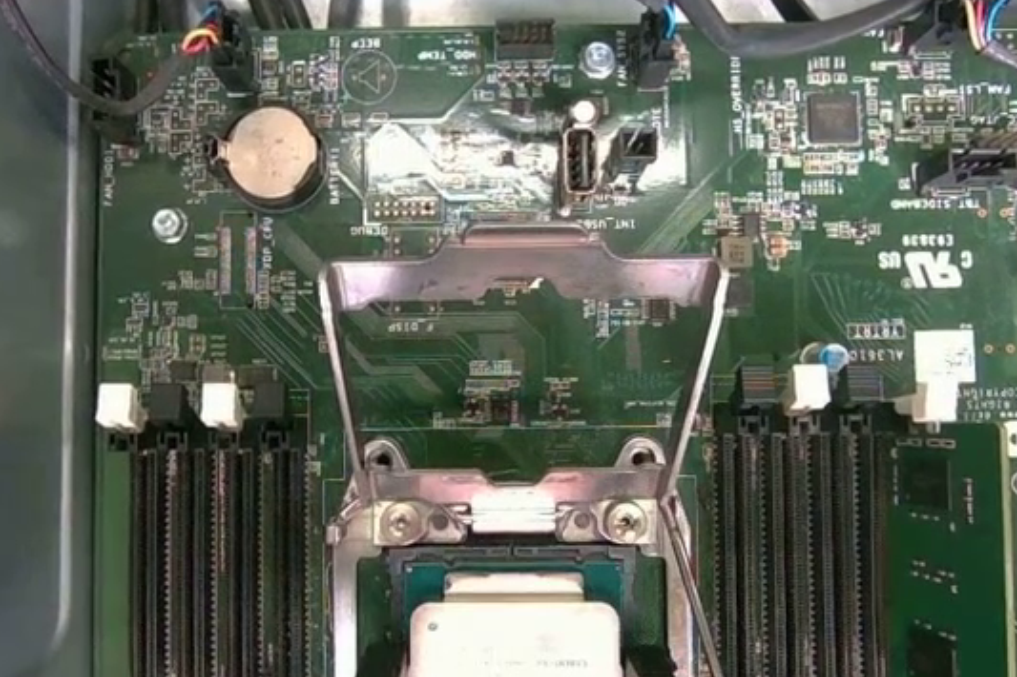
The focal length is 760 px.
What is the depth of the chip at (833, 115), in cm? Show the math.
True size ≈ 1.1 cm
Edges: (833, 92), (833, 143)
Size in pixels = 143 - 92 = 51 px
Distance = focal length * true size / size in pixels = 760 * 1.1 / 51 = 16.4 cm
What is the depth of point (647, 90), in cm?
16.6
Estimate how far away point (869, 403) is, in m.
0.146
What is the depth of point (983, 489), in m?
0.132
